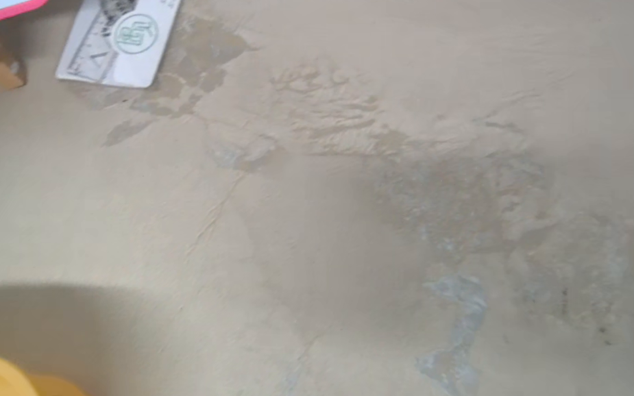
Query: Tell me how far into the scene the point at x=31, y=118 sits, measured from the camera. Answer in a sentence.
Result: The depth is 12.9 inches.
Query: Tell me how far into the scene the point at x=578, y=135 sits, measured from the camera. Answer in a sentence.
Result: The depth is 10.7 inches.
Query: Tell me how far into the scene the point at x=544, y=42 sits, measured from the camera. Answer in a sentence.
Result: The depth is 11.5 inches.
Query: Tell me how far into the scene the point at x=178, y=92 sits, measured from the camera. Answer in a sentence.
Result: The depth is 12.5 inches.
Query: Tell me how far into the scene the point at x=558, y=214 sits, measured from the camera. Answer in a sentence.
Result: The depth is 10.2 inches.
Query: Tell me how far into the scene the point at x=494, y=334 sits, measured from the camera. Answer in a sentence.
Result: The depth is 9.7 inches.
Query: What's the depth of the point at x=279, y=296 in this frame? Answer in a sentence.
Result: It's 10.5 inches away.
